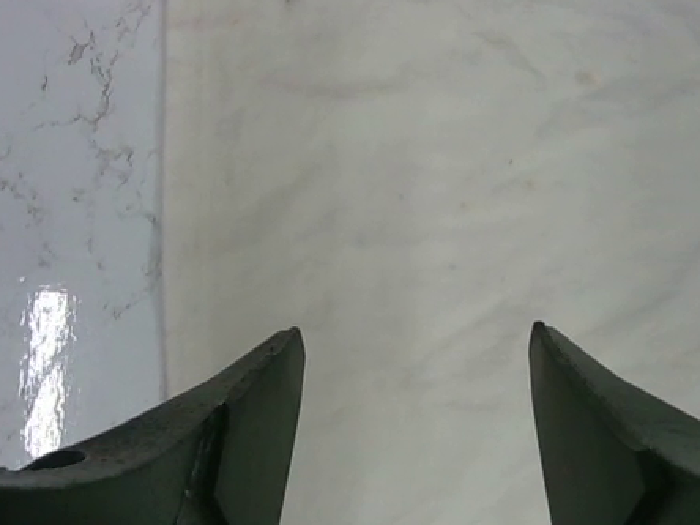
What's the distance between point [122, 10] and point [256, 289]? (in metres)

0.154 metres

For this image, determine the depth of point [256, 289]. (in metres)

0.330 metres

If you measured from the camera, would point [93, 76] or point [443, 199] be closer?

point [93, 76]

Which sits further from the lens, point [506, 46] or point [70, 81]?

point [506, 46]

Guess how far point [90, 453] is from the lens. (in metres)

0.081 metres

